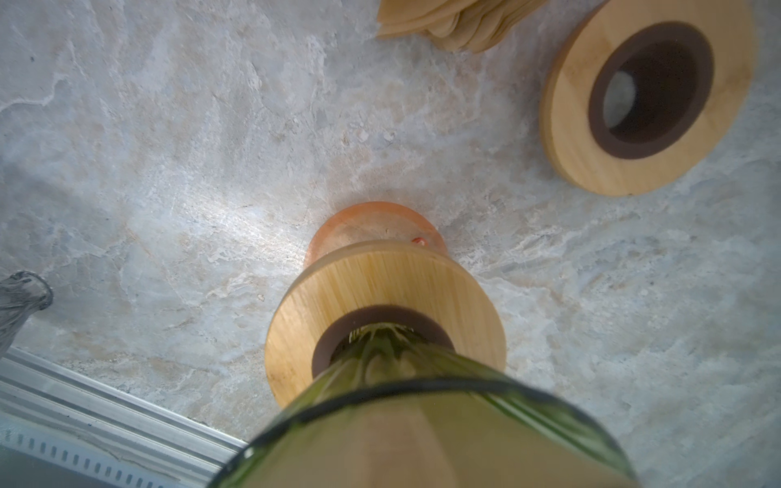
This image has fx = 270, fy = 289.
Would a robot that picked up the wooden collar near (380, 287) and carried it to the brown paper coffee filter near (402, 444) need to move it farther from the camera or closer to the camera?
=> Closer
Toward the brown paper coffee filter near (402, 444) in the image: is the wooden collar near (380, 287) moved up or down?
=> Down
